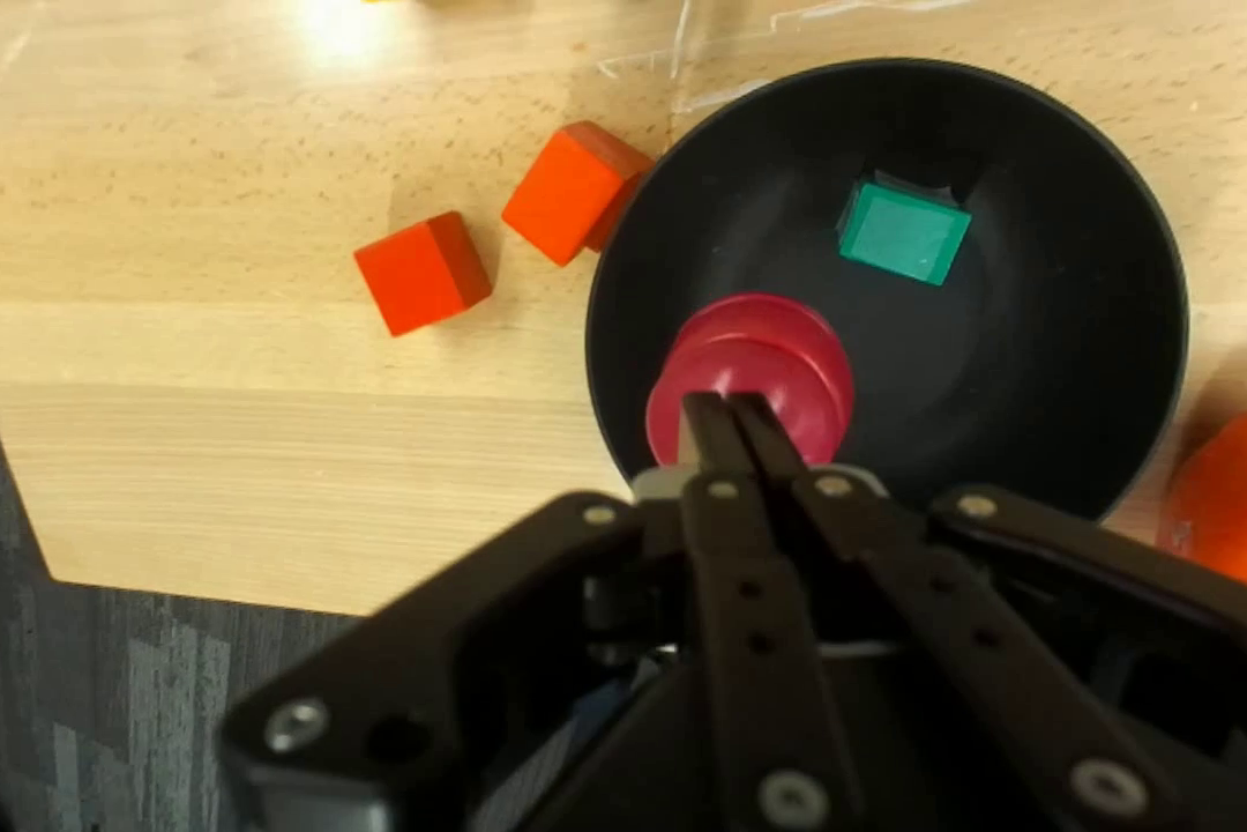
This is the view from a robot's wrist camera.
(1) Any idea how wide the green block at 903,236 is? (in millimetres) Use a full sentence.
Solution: The width of the green block at 903,236 is 24 mm.
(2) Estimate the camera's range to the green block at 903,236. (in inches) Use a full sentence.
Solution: The estimated depth of the green block at 903,236 from the camera is 10.5 in.
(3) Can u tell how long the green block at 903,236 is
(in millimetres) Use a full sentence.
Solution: Lengthwise, the green block at 903,236 comes in at around 36 mm.
